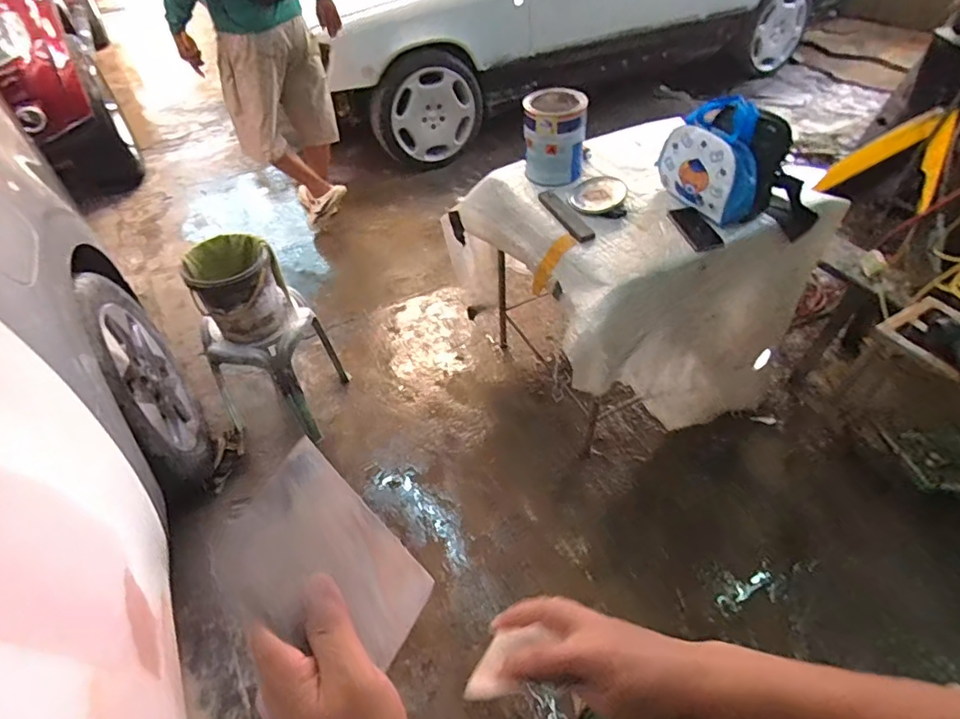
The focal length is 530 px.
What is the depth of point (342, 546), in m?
0.321
